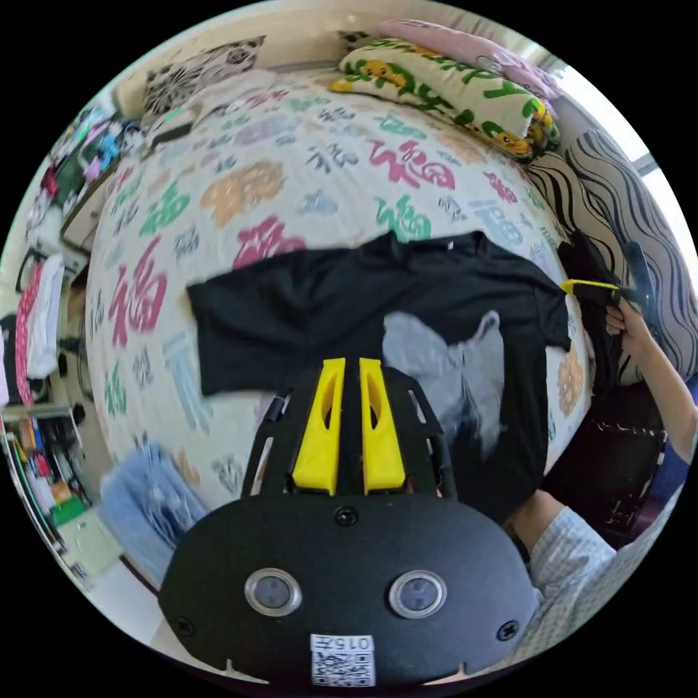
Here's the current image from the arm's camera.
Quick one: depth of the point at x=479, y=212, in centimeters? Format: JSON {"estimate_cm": 38.7}
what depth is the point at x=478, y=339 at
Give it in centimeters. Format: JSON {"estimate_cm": 35.0}
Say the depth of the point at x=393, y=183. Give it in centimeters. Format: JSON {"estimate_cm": 36.0}
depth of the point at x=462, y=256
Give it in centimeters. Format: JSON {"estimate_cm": 35.2}
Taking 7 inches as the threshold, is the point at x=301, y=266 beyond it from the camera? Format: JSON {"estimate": true}
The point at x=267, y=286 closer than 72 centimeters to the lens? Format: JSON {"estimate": true}
